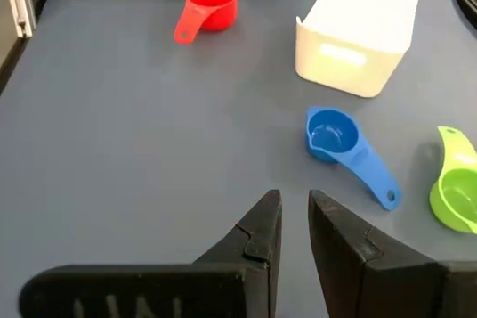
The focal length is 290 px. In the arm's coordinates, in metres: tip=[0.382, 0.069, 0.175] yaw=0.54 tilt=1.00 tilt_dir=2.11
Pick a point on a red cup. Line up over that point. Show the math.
Red cup: pixel (210, 12)
Where the gripper would land: (283, 301)
Offset right in the picture ≈ -0.101 m
Offset up in the picture ≈ 0.366 m
Picture right, in the arm's axes = (cos(yaw), sin(yaw)) = (cos(0.54), sin(0.54)) = (0.858, 0.514)
Picture up, in the arm's axes = (-sin(yaw), cos(yaw)) = (-0.514, 0.858)
Move = offset right × picture right + offset up × picture up = -0.101 × (0.858, 0.514) + 0.366 × (-0.514, 0.858) = (-0.275, 0.262) m
New position = tip + move = (0.382, 0.069) + (-0.275, 0.262) = (0.107, 0.331) m
Distance to move = √((-0.275)² + 0.262²) = 0.380 m
Lined up already (within 0.02 m)? 0.380 ≥ 0.02, so no
